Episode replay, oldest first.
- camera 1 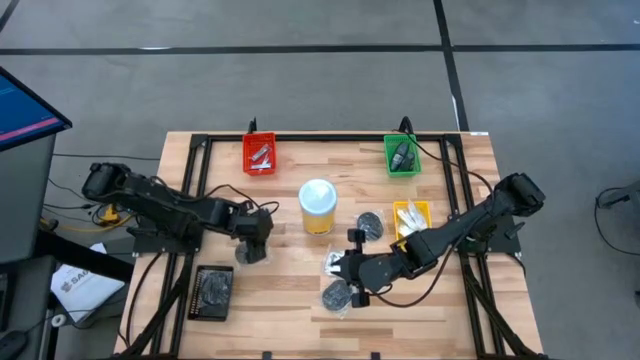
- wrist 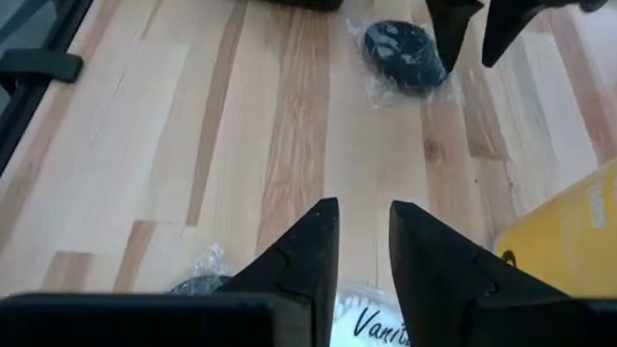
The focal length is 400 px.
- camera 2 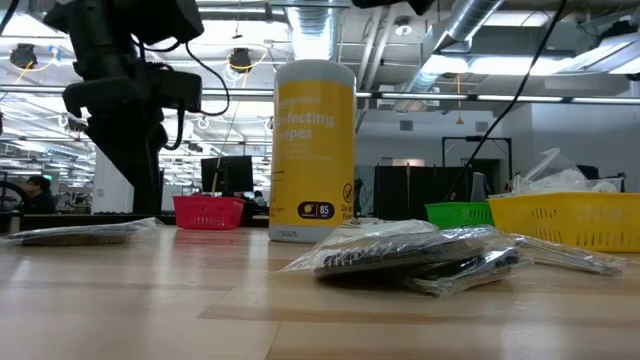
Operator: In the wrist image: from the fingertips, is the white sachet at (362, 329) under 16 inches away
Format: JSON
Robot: {"value": true}
